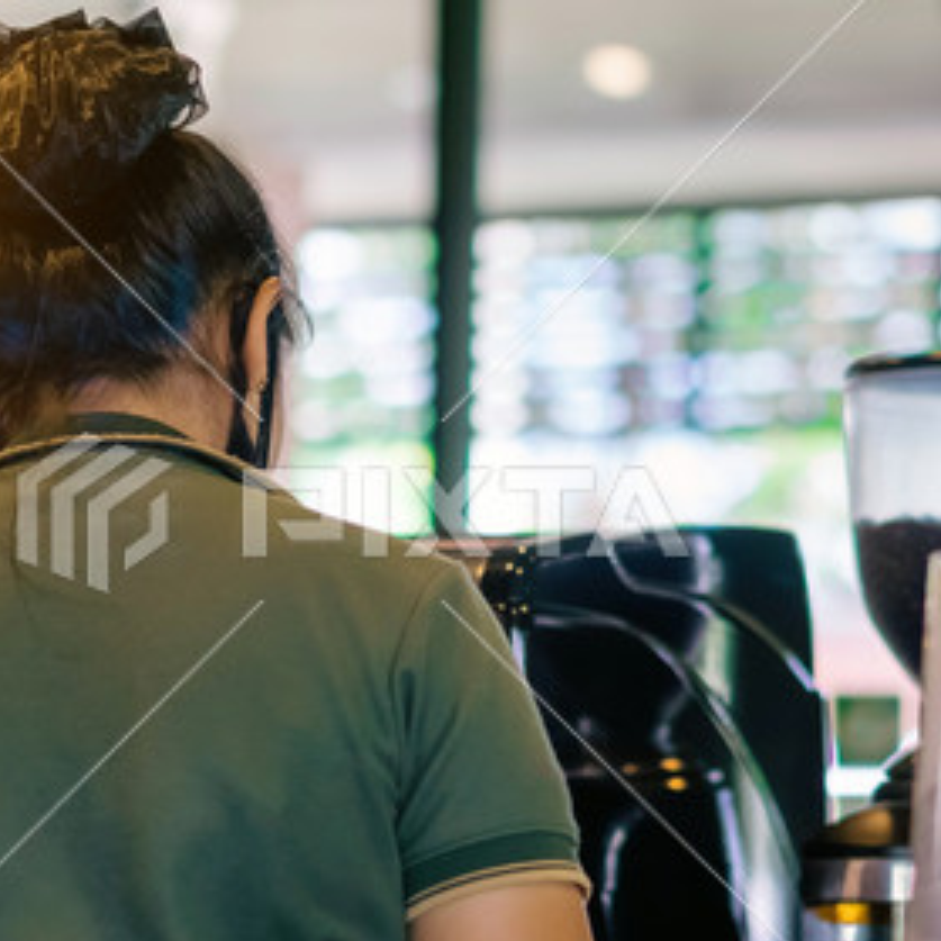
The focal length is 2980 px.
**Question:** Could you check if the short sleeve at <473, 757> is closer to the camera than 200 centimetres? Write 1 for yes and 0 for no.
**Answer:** 1

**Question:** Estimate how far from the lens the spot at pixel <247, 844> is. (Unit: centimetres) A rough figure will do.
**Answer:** 154

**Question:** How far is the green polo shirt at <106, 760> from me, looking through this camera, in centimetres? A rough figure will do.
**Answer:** 156

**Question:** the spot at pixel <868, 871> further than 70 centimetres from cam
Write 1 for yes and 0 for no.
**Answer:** 1

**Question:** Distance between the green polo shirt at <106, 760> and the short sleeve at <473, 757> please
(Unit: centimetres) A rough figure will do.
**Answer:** 19

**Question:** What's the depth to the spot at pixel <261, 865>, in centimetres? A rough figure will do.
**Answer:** 154

